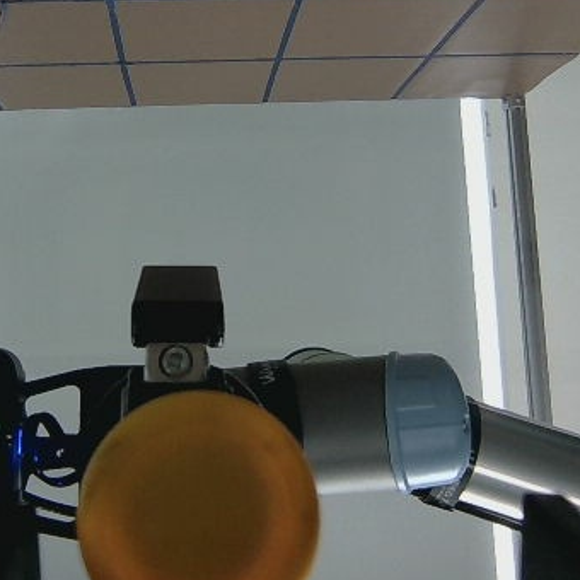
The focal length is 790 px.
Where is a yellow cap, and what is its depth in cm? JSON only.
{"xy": [200, 507], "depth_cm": 13.5}
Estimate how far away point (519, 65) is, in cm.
132.0
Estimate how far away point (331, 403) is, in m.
0.43
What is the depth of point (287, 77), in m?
1.33
